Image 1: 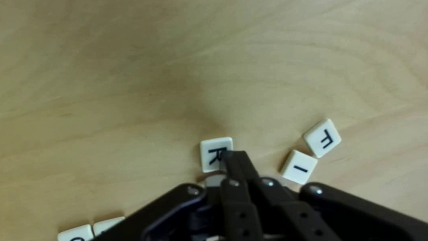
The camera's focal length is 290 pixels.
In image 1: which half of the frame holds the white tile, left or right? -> Right.
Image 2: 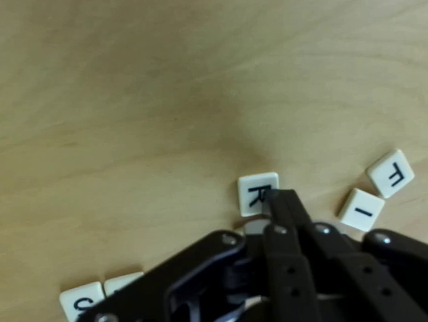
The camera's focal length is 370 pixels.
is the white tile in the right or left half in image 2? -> Right.
